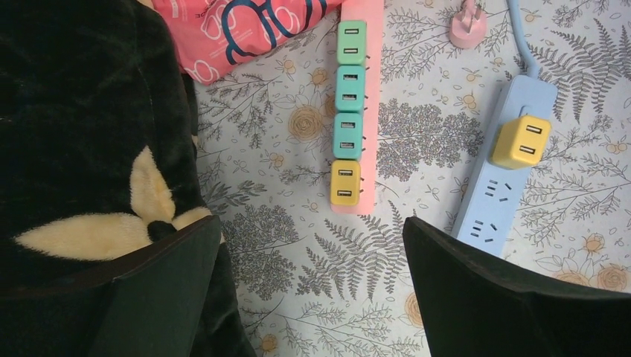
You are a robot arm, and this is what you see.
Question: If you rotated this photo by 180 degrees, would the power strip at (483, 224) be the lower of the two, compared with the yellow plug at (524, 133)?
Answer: no

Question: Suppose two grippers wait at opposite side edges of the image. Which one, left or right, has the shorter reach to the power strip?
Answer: right

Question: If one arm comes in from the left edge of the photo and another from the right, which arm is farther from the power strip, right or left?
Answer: left

